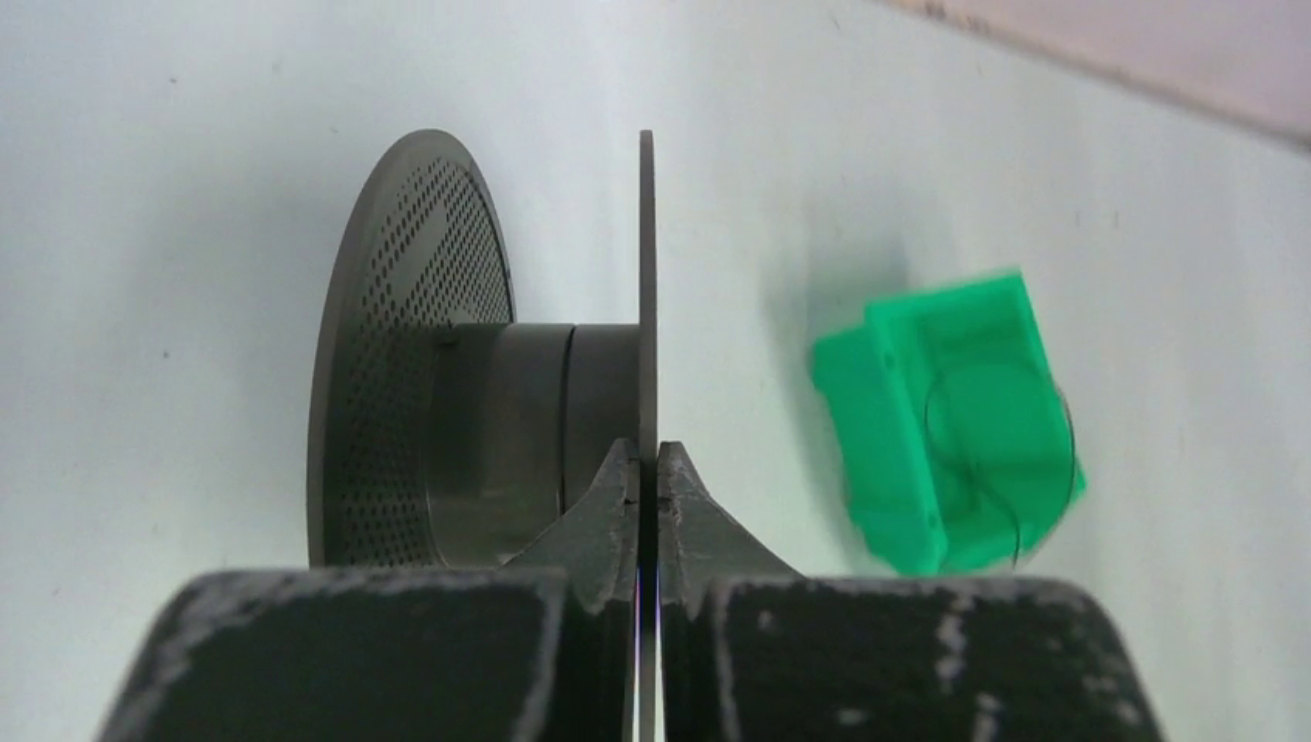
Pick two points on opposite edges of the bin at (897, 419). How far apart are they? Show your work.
Physical span ≈ 13.6 cm
Opposite edges: (841, 458), (1062, 398)
Span in the image = √((1062 - 841)² + (458 - 398)²) = 229 px
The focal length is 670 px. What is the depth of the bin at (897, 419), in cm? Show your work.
Distance = focal length · physical span / span in the image = 670 · 13.6 / 229 = 39.8 cm
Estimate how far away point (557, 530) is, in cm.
9.3
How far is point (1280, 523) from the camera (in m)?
0.569
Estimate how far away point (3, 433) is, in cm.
29.6
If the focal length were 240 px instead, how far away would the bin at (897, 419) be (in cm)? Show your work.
Distance = focal length · physical span / span in the image = 240 · 13.6 / 229 = 14.3 cm
